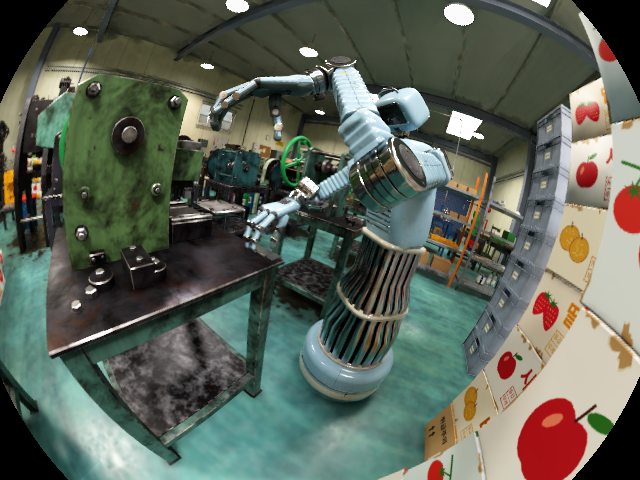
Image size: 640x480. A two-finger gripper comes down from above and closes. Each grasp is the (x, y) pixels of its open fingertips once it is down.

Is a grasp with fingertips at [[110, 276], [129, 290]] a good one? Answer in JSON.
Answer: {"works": false, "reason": "finger_hits_object"}

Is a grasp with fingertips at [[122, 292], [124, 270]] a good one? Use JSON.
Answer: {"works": false, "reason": "misses"}

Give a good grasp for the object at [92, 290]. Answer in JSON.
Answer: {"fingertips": [[81, 291], [116, 276]]}

